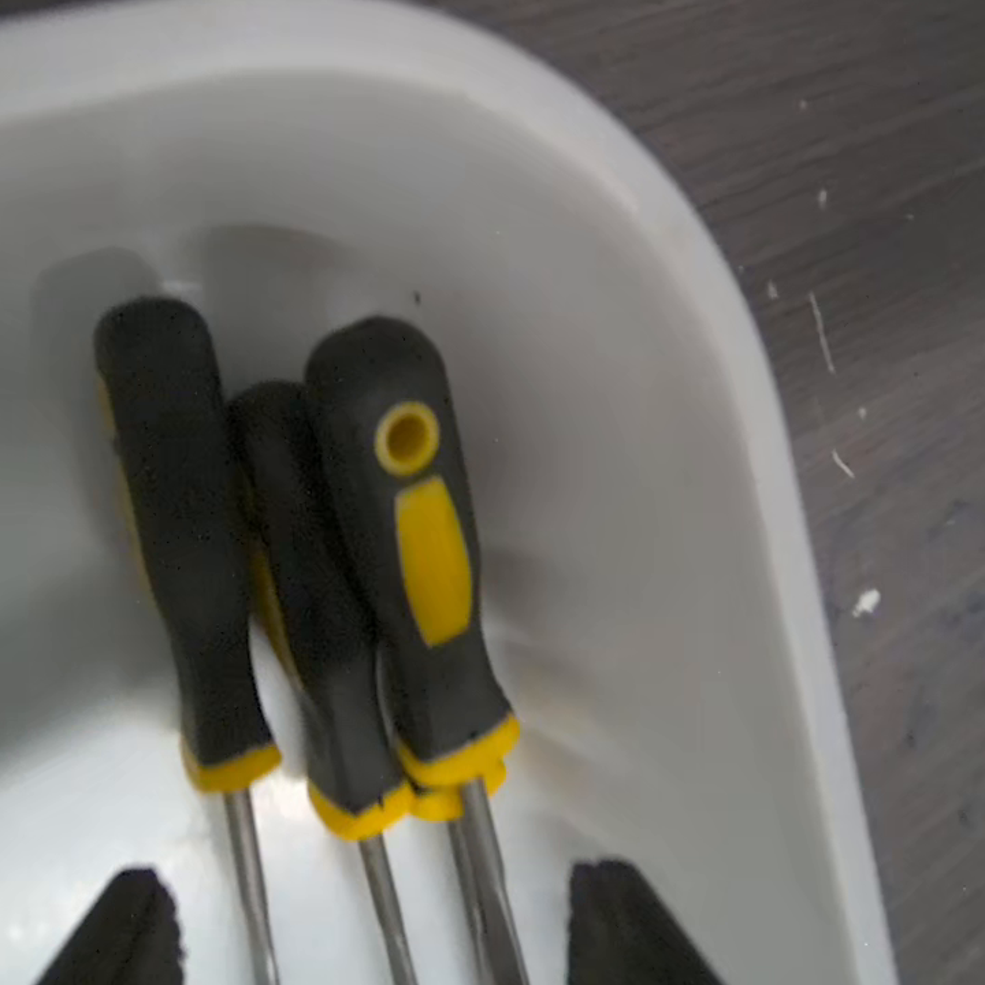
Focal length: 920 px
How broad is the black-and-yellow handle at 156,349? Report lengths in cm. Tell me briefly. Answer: The width of the black-and-yellow handle at 156,349 is 1.2 cm.
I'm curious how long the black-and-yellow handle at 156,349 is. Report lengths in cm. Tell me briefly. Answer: The overall length of the black-and-yellow handle at 156,349 works out to 5.6 cm.
